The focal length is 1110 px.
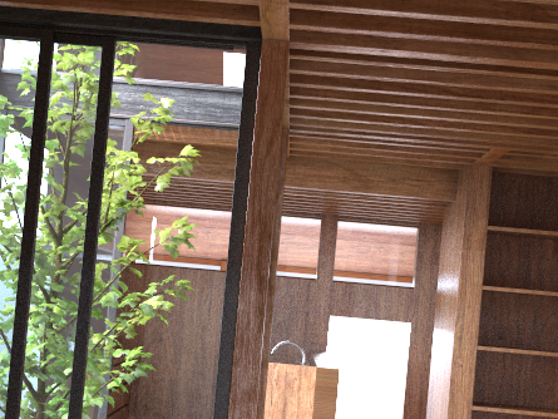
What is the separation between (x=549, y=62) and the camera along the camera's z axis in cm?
416

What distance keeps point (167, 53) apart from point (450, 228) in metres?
2.42

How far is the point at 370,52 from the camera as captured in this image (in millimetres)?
4242

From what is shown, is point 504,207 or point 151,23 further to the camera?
point 504,207

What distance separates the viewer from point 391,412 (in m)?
11.6

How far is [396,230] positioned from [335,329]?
2.38 meters

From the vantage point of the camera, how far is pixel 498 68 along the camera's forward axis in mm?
4397

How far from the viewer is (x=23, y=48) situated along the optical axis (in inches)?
166

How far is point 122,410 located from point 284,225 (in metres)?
2.10

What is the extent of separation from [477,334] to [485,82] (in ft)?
8.78

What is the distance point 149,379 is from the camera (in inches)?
373

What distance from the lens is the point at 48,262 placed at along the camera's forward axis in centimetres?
421

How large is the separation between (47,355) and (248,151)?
109 cm

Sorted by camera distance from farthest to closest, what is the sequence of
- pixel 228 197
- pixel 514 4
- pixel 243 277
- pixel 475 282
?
1. pixel 228 197
2. pixel 475 282
3. pixel 243 277
4. pixel 514 4

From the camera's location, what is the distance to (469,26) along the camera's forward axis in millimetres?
3926

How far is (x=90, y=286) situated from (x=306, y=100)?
179 centimetres

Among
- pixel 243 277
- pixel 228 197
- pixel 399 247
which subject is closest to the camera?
pixel 243 277

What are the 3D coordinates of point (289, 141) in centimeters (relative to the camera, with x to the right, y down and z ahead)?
(6, -41, 674)

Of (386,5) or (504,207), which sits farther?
(504,207)

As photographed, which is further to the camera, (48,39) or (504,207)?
(504,207)

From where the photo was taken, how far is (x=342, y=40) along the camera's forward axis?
4181mm

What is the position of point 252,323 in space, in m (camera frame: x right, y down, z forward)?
(-0.10, 0.42, 4.09)

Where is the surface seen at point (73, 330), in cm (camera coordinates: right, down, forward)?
(-78, 46, 418)
